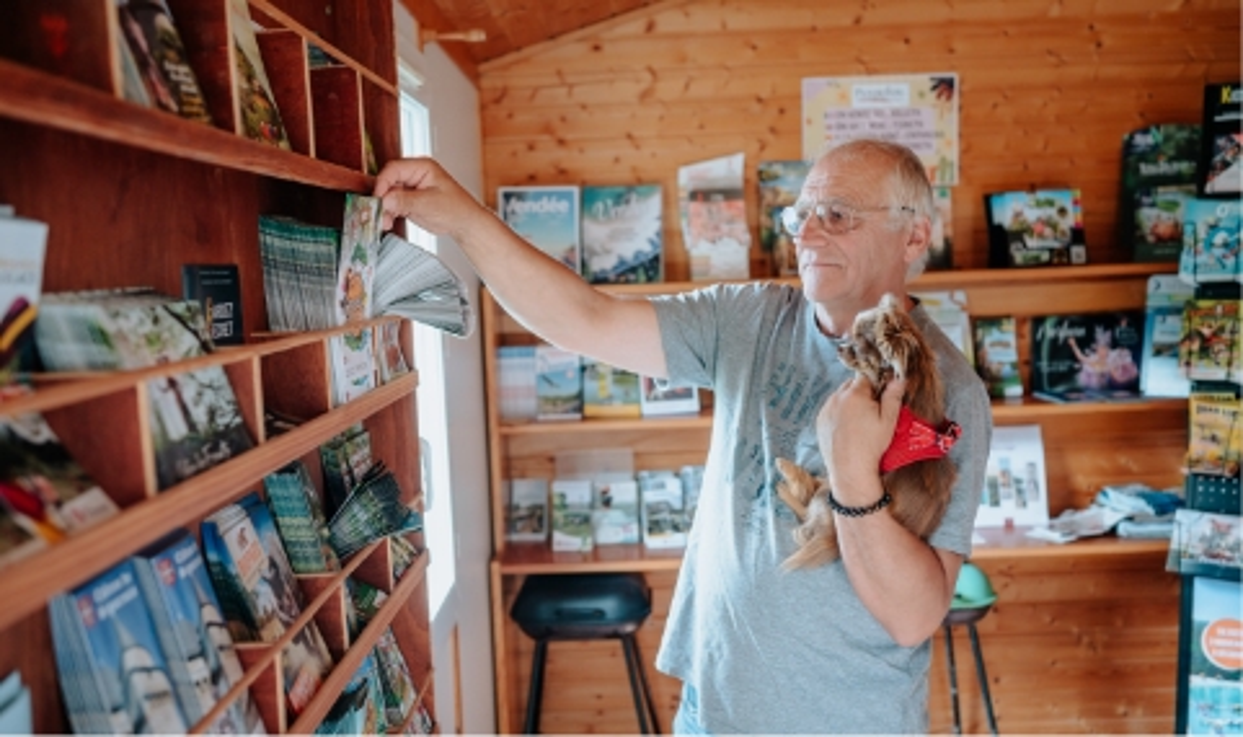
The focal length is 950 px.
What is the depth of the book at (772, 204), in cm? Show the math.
Edge pixels: (783, 160), (783, 276)
Actual span ~ 38.6 cm
Apparent span = 276 - 160 = 116 px
Depth = focal length * actual span / apparent span = 950 * 38.6 / 116 = 316.1 cm
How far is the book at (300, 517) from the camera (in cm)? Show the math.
Edge pixels: (282, 467), (320, 572)
Actual span ~ 13.2 cm
Apparent span = sqrt((320 - 282)**2 + (572 - 467)**2) = 112 px
Depth = focal length * actual span / apparent span = 950 * 13.2 / 112 = 112.0 cm
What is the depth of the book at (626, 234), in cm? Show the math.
Edge pixels: (622, 184), (622, 283)
Actual span ~ 32.8 cm
Apparent span = 283 - 184 = 99 px
Depth = focal length * actual span / apparent span = 950 * 32.8 / 99 = 314.7 cm
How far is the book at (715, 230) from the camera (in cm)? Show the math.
Edge pixels: (715, 190), (715, 280)
Actual span ~ 29.6 cm
Apparent span = 280 - 190 = 90 px
Depth = focal length * actual span / apparent span = 950 * 29.6 / 90 = 312.4 cm
